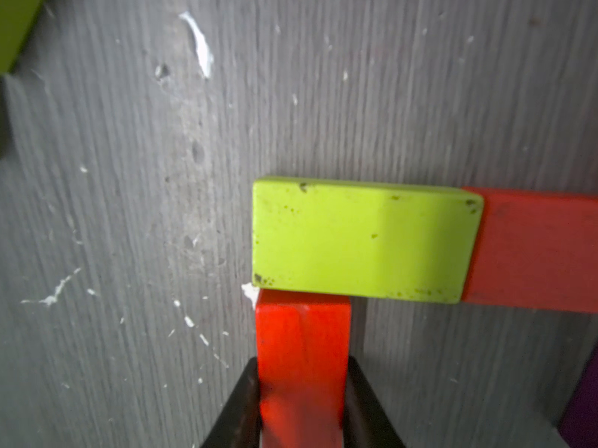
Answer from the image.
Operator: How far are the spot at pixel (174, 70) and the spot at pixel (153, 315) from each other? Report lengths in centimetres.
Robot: 8.0 cm
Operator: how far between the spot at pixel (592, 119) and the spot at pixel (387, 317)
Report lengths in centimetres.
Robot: 7.9 cm
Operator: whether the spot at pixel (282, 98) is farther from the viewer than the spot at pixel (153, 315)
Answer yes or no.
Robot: no
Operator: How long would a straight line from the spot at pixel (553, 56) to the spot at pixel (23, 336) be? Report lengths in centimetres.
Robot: 20.3 cm
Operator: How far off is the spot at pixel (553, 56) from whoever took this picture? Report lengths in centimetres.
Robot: 6.5 cm
